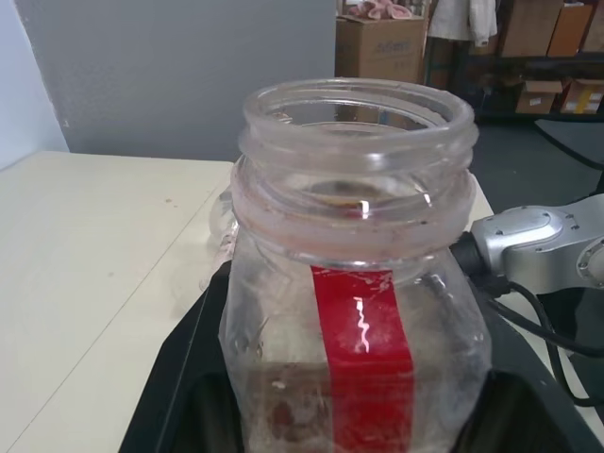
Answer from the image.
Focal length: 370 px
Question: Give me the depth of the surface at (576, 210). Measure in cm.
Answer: Estimated at 26.6 cm.

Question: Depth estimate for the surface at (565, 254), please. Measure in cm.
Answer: 24.9 cm, roughly.

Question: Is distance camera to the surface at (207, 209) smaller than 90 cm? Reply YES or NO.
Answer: YES

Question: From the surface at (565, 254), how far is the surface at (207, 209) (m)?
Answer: It's about 0.412 m.

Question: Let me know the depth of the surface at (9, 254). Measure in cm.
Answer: About 42.9 cm from the camera.

